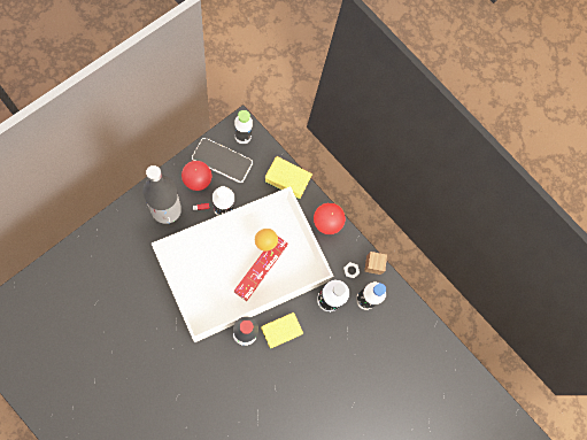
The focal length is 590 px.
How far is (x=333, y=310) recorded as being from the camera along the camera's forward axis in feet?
5.071

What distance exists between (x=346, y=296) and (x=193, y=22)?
0.789 metres

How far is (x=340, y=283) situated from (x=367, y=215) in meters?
0.905

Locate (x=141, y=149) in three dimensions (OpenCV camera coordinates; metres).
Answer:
(-0.476, -0.218, 1.900)

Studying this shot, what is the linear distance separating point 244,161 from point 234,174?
4.5cm

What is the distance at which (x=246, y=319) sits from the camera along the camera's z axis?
1.390 m

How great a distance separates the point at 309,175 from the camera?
1.614 meters

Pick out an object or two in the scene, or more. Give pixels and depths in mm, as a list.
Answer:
- phone [223,160]: 1631 mm
- bottle [242,126]: 1569 mm

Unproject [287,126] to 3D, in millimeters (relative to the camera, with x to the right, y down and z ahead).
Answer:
(-22, -368, 2396)

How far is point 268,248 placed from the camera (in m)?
1.500

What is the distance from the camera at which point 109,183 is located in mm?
1922

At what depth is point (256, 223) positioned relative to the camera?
1.595 meters

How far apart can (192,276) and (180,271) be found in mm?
32

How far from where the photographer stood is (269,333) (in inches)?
58.72

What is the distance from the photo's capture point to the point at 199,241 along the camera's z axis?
5.134ft
